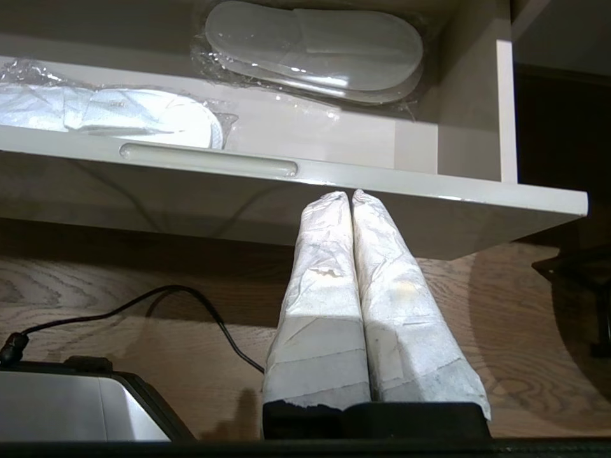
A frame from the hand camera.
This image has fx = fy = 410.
**Question:** distance camera the surface at x=529, y=275
**Answer:** 891 millimetres

**Question:** Could you estimate how much farther the surface at x=496, y=319 is from the camera than the surface at x=449, y=32?
**Answer:** 347 millimetres

**Question:** Relative to the camera, is the surface at x=132, y=204 farther off than the surface at x=535, y=336? Yes or no?
**Answer:** no

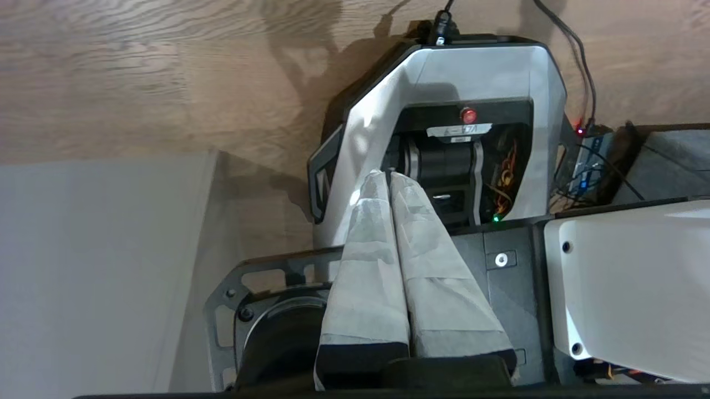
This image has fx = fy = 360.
**Question:** distance camera the surface at x=145, y=167
**Answer:** 784 millimetres

**Question:** Could you estimate how much farther the surface at x=628, y=83 is from the camera than the surface at x=312, y=48?
**Answer:** 211 millimetres

**Question:** Relative to the camera, is the surface at x=513, y=246 farther off than the surface at x=579, y=104? Yes or no?
**Answer:** no

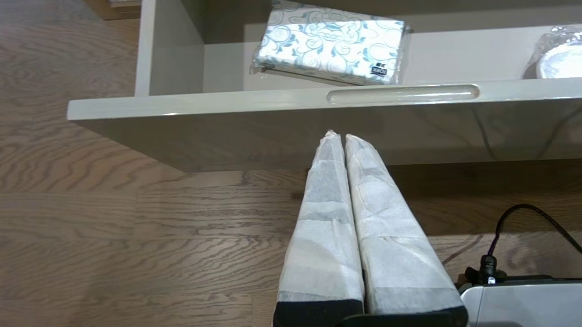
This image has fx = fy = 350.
**Question:** distance camera the surface at x=19, y=201
**Answer:** 956 millimetres

**Question:** Relative to the camera, is the surface at x=81, y=72 farther off than the surface at x=473, y=194? Yes or no?
**Answer:** yes

